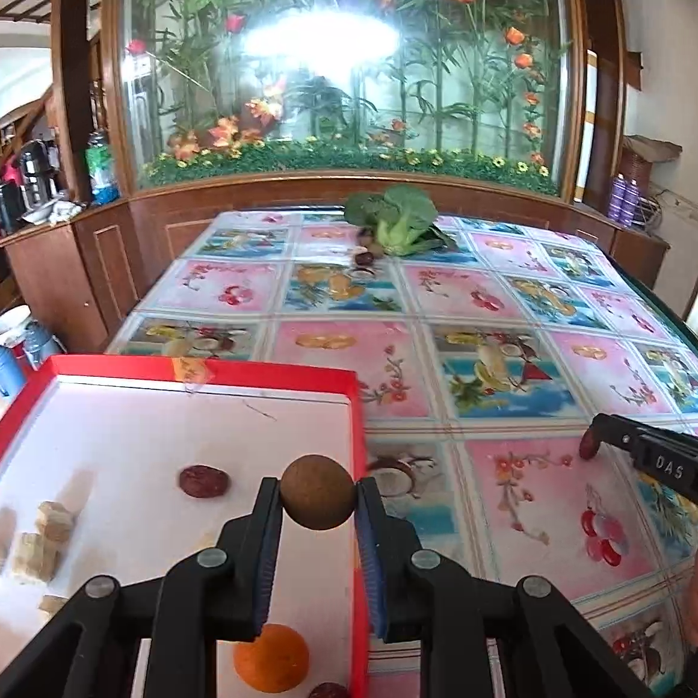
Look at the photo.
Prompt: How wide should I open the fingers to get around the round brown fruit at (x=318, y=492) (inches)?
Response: 1 inch.

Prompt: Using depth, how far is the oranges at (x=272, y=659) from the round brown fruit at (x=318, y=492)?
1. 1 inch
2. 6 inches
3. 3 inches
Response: 3. 3 inches

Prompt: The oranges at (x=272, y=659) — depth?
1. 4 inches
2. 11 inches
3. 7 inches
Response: 1. 4 inches

